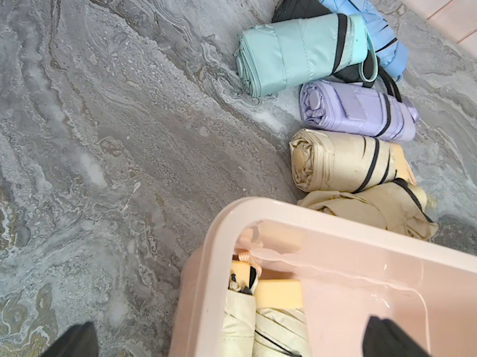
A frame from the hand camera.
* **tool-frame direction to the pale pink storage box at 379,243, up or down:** down
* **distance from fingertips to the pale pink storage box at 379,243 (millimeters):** 146
